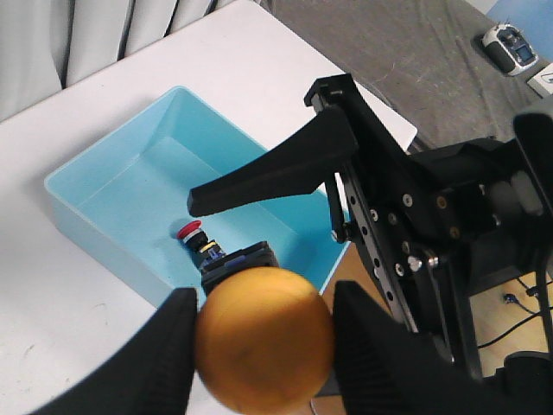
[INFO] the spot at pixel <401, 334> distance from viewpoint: 0.085 m
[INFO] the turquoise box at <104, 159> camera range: 0.525 m
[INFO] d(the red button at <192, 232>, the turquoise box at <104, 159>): 0.140 m
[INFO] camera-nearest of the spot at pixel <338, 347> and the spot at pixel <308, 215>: the spot at pixel <338, 347>
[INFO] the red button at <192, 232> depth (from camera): 0.549 m
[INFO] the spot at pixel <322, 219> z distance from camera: 0.605 m
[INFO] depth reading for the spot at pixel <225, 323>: 0.099 m
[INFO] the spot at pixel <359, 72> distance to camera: 0.975 m
